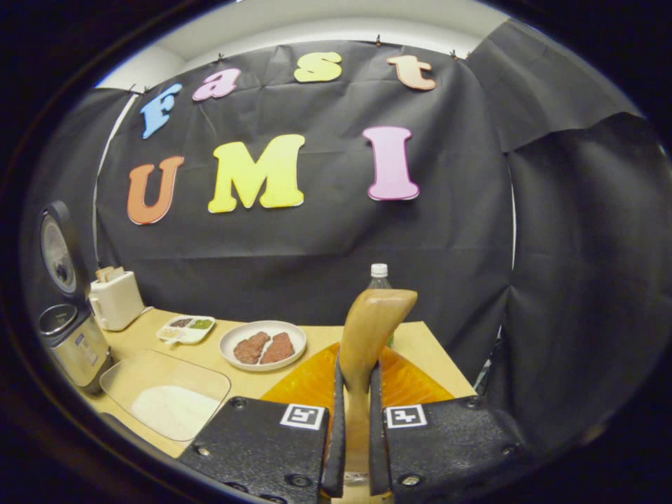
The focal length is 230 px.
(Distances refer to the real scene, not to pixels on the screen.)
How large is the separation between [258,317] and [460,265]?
27.94 inches

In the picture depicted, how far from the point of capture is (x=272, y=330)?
496 millimetres

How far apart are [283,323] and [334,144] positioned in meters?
0.63

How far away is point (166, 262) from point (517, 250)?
1.26 m

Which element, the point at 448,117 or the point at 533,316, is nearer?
the point at 533,316

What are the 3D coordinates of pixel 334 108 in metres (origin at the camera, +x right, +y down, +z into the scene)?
(-0.013, -0.585, 0.652)

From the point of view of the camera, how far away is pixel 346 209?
0.68 meters

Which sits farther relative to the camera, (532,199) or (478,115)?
(478,115)

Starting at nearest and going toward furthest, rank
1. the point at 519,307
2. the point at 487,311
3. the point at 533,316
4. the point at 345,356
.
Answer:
the point at 345,356 < the point at 533,316 < the point at 519,307 < the point at 487,311

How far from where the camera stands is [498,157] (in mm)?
585

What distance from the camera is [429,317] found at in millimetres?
670

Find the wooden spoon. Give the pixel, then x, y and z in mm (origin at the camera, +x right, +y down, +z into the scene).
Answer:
[367,336], at (13, 40, 88)

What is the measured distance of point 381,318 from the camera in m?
0.09

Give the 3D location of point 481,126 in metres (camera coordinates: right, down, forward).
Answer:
(0.539, -0.553, 0.586)

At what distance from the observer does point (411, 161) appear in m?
0.63

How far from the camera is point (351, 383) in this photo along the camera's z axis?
91 millimetres

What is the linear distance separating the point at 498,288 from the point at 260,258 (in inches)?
32.42

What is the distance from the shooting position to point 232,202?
685mm
